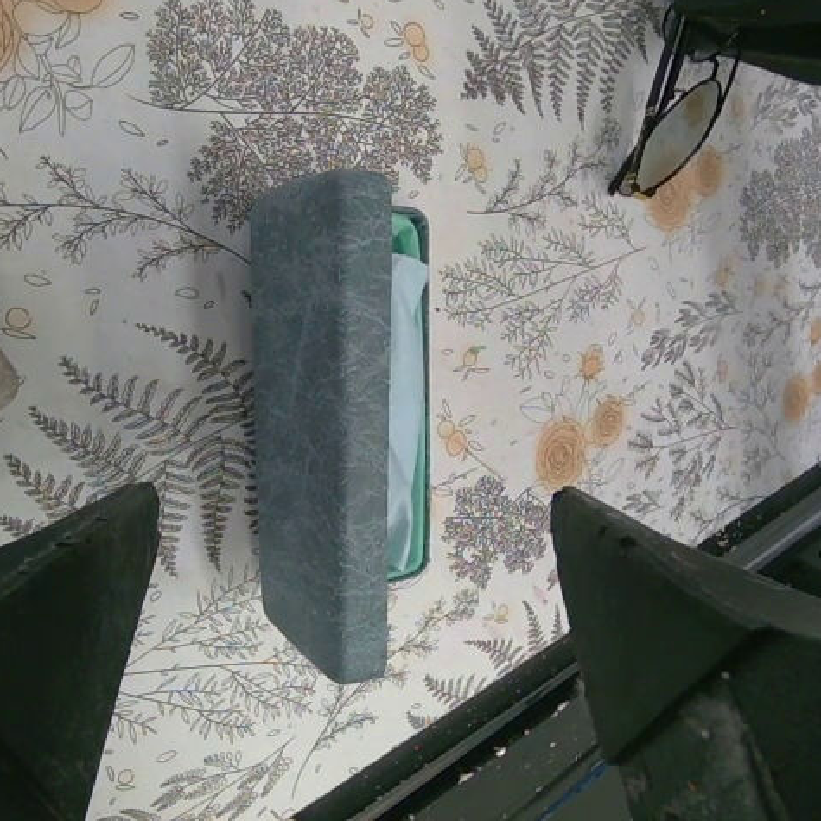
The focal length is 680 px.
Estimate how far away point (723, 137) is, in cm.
42.0
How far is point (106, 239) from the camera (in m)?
0.234
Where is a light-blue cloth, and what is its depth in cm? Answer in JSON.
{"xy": [408, 272], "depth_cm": 27.2}
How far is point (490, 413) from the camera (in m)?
0.341
